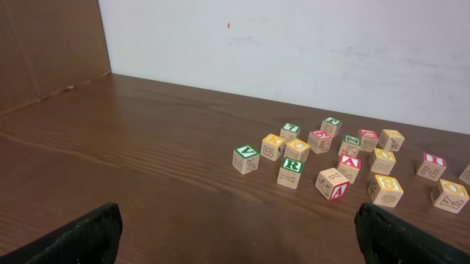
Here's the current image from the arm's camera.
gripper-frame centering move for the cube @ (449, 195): right 11.5in, down 5.8in
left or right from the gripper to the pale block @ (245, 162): right
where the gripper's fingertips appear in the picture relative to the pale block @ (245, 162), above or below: below
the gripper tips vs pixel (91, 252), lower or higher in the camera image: higher
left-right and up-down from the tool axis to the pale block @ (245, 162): right 0.5in, down 4.9in
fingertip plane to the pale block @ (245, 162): 9.0in
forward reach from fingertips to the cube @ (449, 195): 7.2in
